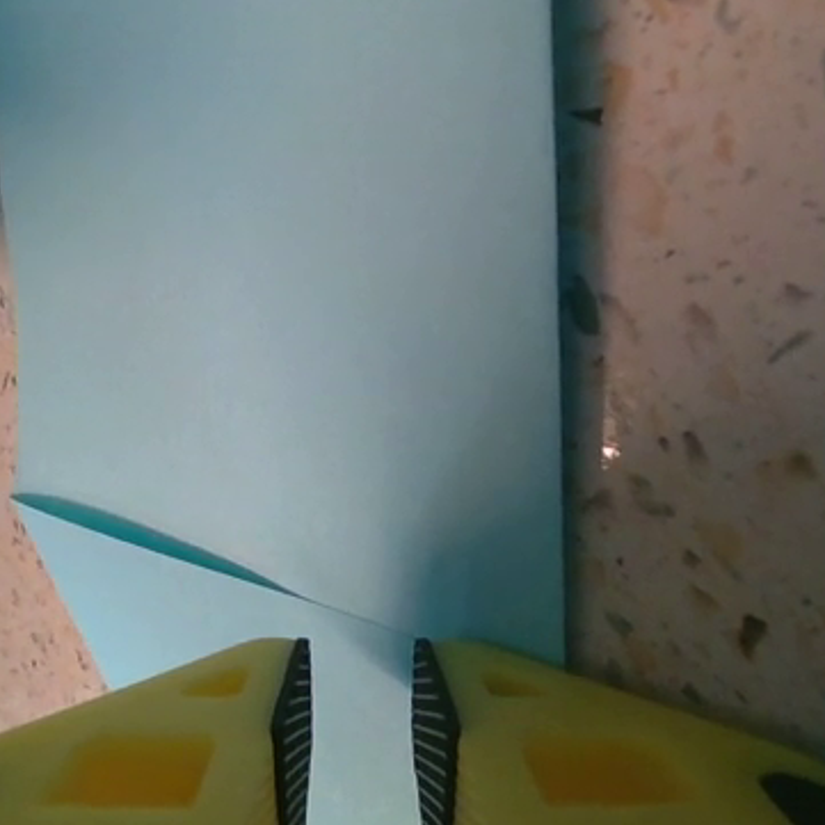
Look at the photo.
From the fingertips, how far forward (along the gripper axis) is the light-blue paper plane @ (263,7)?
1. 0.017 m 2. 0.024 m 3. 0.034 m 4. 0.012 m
3.
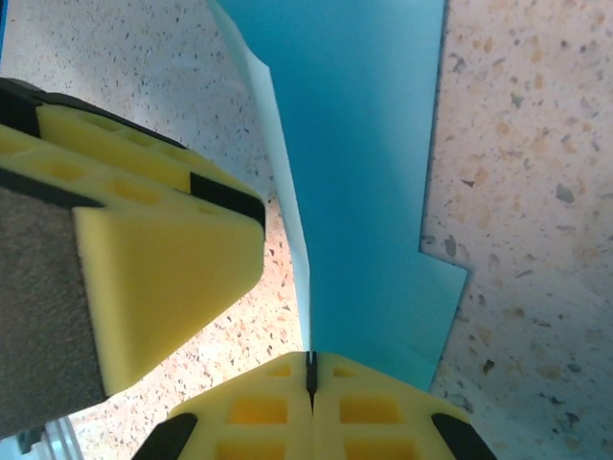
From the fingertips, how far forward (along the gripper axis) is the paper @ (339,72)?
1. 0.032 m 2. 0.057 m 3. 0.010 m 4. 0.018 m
2.
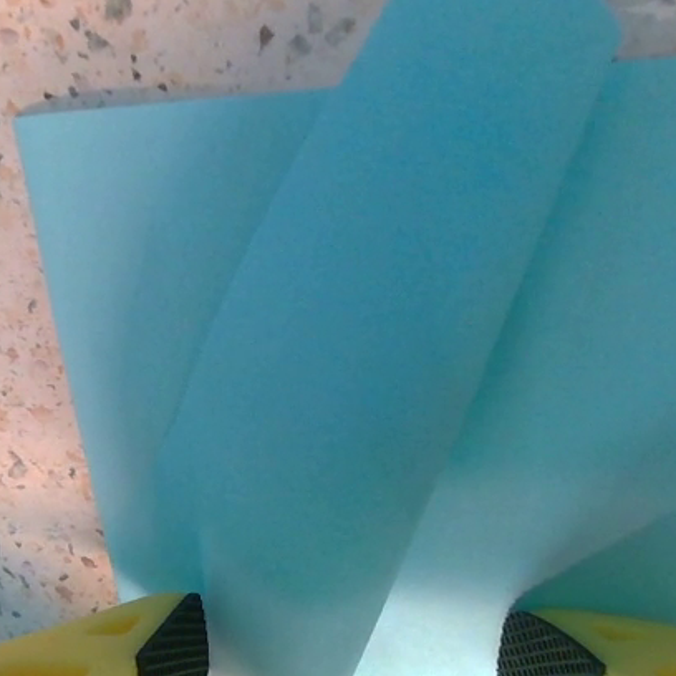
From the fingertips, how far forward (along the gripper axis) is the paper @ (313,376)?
0.006 m
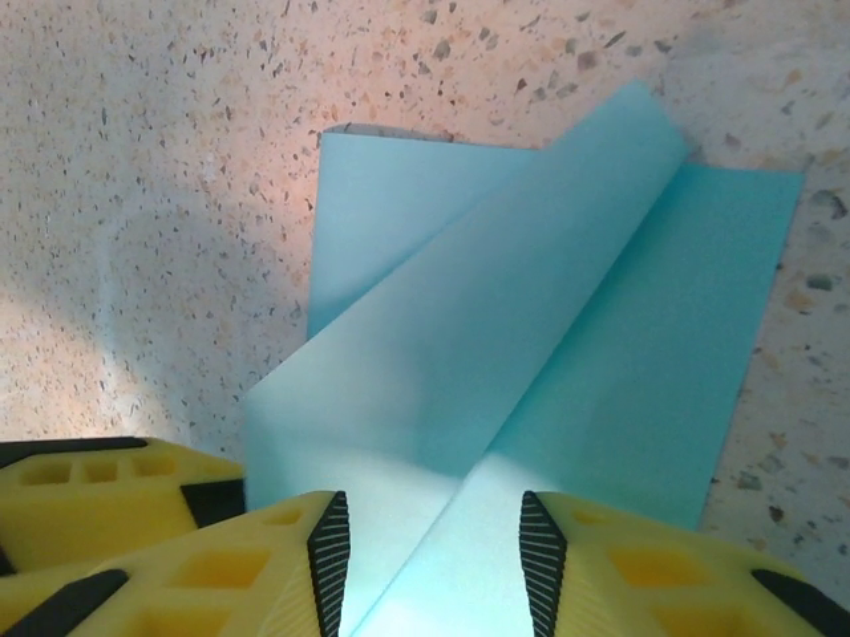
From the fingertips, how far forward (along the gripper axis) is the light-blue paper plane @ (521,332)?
0.017 m
